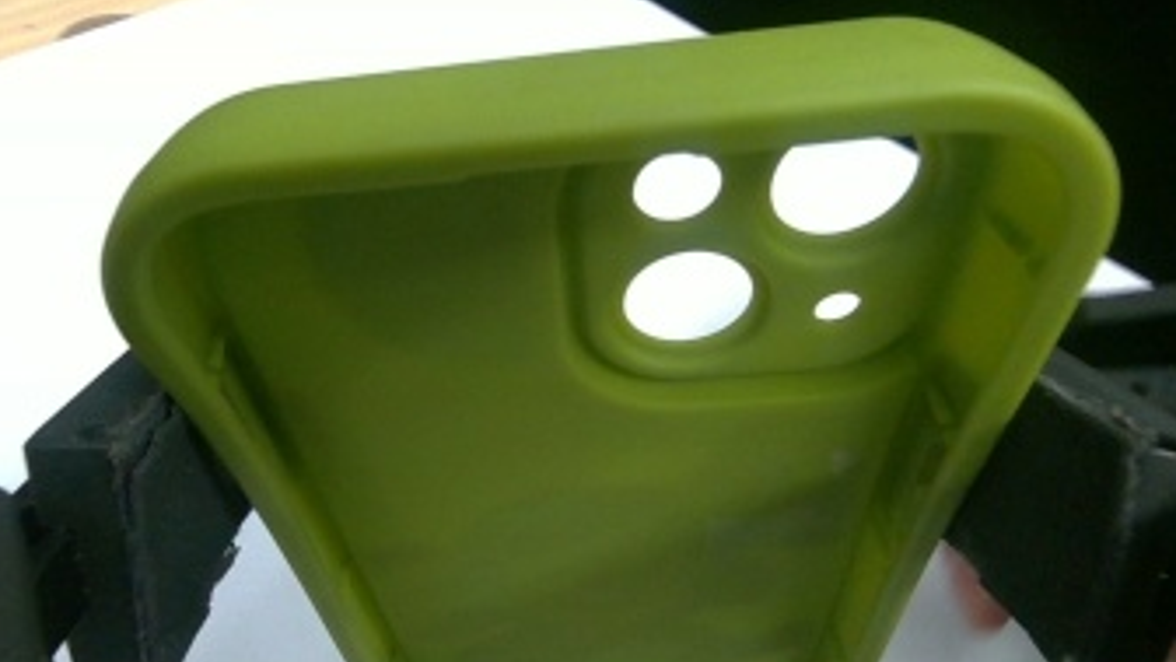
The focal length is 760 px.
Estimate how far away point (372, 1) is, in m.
0.38
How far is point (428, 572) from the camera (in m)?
0.09
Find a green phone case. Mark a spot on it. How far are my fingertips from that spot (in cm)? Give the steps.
Where the fingertips would meet: at (580, 323), depth: about 11.2 cm
Green phone case: at (610, 439), depth: about 8.1 cm
Forward = object depth - fingertip depth = 8.1 - 11.2 = -3.1 cm
Right of the fingertips: about 0.0 cm
Down from the fingertips: about 1.1 cm
Total distance = sqrt(forward^2 + right^2 + down^2) = sqrt((-3.1)^2 + 0.0^2 + 1.1^2) = 3.3 cm
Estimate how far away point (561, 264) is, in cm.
6.8
